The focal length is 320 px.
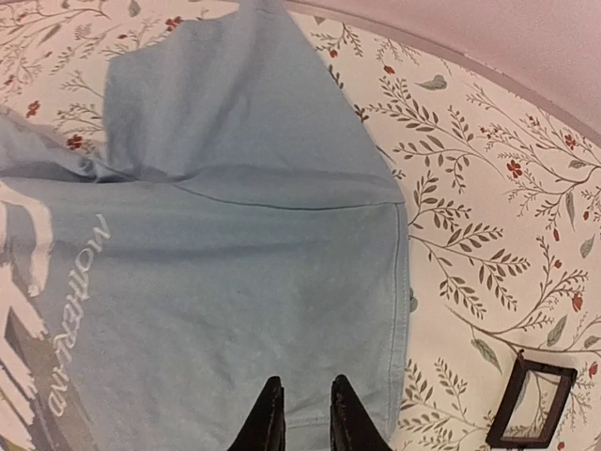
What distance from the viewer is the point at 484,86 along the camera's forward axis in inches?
8.74

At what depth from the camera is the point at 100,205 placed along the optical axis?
0.186m

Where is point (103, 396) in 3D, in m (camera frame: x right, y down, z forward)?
(-0.132, 0.115, 0.164)

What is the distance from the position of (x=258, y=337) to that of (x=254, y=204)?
7.9 centimetres

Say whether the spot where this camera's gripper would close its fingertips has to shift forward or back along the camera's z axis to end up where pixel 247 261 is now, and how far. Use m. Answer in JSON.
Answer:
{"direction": "forward", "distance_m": 0.092}

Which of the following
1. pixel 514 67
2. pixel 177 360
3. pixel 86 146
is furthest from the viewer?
pixel 514 67

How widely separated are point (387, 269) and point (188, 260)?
121 mm

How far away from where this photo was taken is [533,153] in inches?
8.43

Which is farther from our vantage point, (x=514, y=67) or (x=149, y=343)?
(x=514, y=67)

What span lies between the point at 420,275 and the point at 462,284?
0.107 feet

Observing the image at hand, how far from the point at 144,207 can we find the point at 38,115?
0.150 m

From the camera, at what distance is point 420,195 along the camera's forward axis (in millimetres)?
201

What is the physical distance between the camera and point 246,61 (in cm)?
21.0

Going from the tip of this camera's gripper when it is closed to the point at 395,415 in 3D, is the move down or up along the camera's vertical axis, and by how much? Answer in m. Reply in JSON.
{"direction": "down", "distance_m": 0.071}

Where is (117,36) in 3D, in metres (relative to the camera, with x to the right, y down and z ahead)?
(-0.160, -0.163, 0.214)

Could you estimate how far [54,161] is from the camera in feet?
0.625

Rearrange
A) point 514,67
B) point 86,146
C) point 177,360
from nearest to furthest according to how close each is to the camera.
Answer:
point 177,360, point 86,146, point 514,67

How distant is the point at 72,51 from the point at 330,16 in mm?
233

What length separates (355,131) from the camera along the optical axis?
0.206 meters

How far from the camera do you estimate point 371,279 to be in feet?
0.619

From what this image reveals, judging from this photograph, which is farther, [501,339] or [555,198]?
[555,198]

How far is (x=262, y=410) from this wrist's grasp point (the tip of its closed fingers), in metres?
0.025

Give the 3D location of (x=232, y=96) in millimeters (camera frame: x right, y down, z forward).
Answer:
(-47, -87, 203)

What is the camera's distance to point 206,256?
185mm

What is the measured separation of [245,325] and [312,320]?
0.039 metres

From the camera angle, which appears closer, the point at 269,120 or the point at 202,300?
the point at 202,300

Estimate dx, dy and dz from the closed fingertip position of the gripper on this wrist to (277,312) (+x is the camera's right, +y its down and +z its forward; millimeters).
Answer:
(-16, -1, 88)
